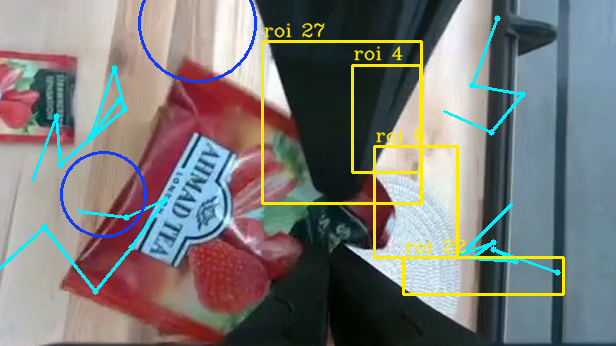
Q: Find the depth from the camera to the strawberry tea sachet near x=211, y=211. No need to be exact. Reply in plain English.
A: Depth: 11 centimetres.
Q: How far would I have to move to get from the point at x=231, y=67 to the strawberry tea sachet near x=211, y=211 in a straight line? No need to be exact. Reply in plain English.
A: I'd say 27 centimetres.
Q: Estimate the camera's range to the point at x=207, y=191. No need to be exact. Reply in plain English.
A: Roughly 11 centimetres.
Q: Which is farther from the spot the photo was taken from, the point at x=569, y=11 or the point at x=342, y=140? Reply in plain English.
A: The point at x=569, y=11 sits farther back.
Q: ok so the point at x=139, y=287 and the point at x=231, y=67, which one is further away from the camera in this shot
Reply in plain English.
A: The point at x=231, y=67 sits farther back.
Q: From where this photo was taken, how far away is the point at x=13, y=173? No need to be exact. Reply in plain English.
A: Somewhere near 28 centimetres.
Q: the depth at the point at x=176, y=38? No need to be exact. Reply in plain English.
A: It's about 34 centimetres away.
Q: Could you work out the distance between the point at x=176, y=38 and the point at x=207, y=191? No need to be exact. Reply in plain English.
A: Estimated: 27 centimetres.
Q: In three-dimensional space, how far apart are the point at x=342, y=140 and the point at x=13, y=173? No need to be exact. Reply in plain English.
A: Around 28 centimetres, point to point.
